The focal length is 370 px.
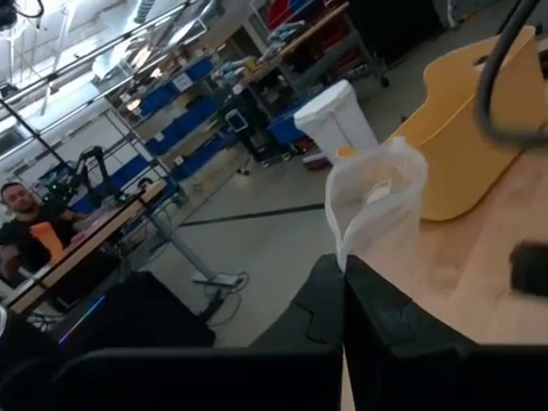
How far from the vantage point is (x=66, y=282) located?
237.7cm

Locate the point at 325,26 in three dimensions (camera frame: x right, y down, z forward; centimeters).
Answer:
(53.2, -181.5, 372.4)

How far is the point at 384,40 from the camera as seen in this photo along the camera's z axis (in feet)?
13.538

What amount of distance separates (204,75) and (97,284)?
364.3 centimetres

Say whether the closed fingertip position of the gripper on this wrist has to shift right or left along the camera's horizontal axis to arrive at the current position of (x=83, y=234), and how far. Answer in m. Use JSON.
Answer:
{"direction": "left", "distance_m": 1.130}

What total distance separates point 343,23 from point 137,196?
9.153 feet

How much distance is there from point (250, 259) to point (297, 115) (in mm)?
1081

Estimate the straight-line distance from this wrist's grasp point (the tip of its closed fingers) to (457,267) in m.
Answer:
0.325

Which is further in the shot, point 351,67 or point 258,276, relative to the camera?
point 351,67

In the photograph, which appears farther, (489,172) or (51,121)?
(51,121)

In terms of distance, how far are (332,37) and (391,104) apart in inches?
43.29

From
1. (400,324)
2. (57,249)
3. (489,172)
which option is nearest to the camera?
(400,324)

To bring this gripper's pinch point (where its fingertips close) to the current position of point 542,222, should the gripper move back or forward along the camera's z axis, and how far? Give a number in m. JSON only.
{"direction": "forward", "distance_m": 0.242}

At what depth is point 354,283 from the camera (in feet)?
0.268

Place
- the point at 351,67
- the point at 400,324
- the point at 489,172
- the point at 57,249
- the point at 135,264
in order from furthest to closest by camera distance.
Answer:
the point at 351,67 > the point at 135,264 > the point at 57,249 > the point at 489,172 > the point at 400,324

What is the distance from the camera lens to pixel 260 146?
427.0 centimetres

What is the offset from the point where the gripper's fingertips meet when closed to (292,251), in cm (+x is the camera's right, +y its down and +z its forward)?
(10.7, 28.1, 229.9)

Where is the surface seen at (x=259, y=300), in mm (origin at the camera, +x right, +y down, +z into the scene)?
(-79, 562, 2193)

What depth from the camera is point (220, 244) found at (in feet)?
10.974

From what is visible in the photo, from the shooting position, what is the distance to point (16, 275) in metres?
2.241

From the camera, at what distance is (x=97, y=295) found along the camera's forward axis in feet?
7.579

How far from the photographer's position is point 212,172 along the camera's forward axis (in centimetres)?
528.0

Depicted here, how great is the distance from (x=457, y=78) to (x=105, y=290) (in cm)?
227.3

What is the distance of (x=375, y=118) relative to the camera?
328.5 centimetres

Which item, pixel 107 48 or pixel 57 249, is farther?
pixel 107 48

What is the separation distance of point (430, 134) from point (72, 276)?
7.857 ft

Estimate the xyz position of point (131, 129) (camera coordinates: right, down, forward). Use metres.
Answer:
(-1.861, -1.002, 5.079)
